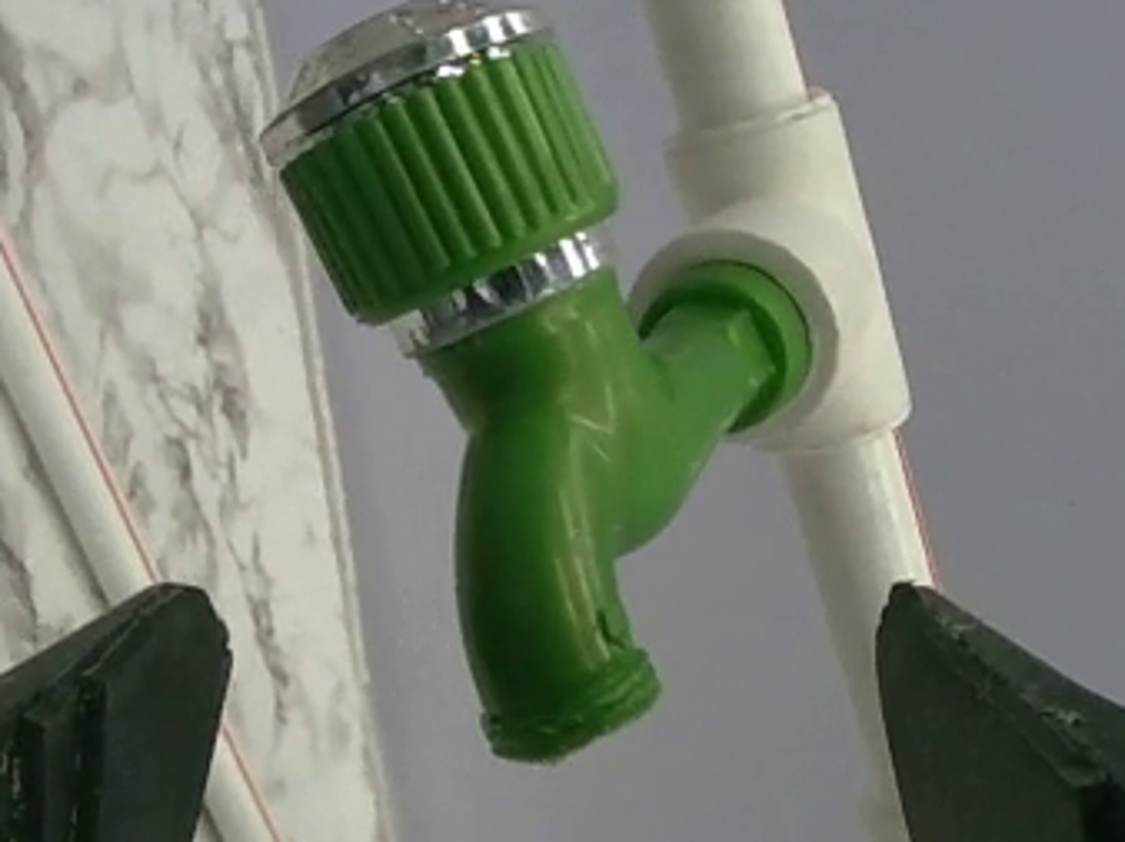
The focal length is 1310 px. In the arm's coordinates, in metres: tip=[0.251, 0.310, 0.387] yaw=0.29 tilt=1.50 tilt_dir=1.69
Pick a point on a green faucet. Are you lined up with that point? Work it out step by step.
Green faucet: at (534, 424)
Spot straight below the gripper: (541, 606)
Gap right in the picture ≈ -0.009 m
Gap up in the picture ≈ 0.018 m
Picture right, in the arm's axes = (cos(yaw), sin(yaw)) = (cos(0.29), sin(0.29)) = (0.958, 0.286)
Picture up, in the arm's axes = (-sin(yaw), cos(yaw)) = (-0.286, 0.958)
Move = gap right · picture right + gap up · picture up = -0.009 · (0.958, 0.286) + 0.018 · (-0.286, 0.958) = (-0.014, 0.015) m
Goal = tip + move = (0.251, 0.310) + (-0.014, 0.015) = (0.237, 0.325) m
Distance to move = √((-0.014)² + 0.015²) = 0.021 m
Lined up (within 0.02 m)? 0.021 ≥ 0.02, so no
